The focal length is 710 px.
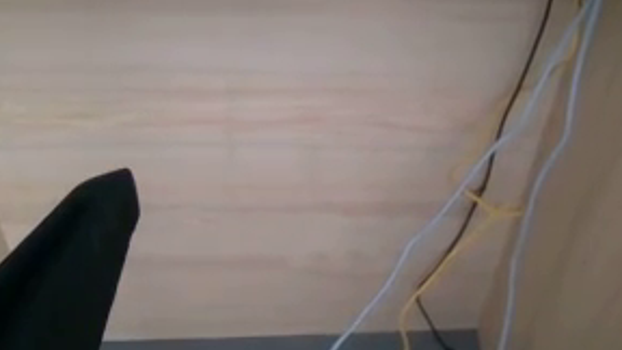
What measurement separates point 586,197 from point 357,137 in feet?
0.98

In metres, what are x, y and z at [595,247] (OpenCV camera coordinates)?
(0.329, 0.085, 0.803)

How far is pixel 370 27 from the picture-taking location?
837 mm

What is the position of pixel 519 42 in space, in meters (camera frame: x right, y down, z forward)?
(0.251, -0.156, 0.854)

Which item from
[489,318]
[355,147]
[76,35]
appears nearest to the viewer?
[76,35]

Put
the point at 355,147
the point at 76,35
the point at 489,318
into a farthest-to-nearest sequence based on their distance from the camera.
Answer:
the point at 489,318 > the point at 355,147 > the point at 76,35

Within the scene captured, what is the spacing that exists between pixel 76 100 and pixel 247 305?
454 mm

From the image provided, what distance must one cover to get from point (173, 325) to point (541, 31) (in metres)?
0.75

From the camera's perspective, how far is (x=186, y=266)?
3.633ft

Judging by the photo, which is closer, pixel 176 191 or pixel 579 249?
pixel 579 249

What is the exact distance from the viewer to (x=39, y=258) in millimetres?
106

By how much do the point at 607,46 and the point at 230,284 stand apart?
2.168ft

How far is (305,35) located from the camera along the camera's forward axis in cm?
84.4

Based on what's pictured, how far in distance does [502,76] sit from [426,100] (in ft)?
0.32

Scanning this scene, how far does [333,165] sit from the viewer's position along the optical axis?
97.9 cm

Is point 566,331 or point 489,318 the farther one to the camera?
point 489,318

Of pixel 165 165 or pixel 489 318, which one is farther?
pixel 489 318

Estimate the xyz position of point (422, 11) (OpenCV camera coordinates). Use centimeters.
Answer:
(12.9, -18.2, 82.5)

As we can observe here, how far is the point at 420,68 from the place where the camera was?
34.57 inches

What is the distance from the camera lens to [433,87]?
0.90 m

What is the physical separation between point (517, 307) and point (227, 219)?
17.48 inches

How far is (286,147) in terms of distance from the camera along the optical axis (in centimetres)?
95.5

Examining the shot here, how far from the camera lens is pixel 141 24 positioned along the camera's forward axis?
827 millimetres
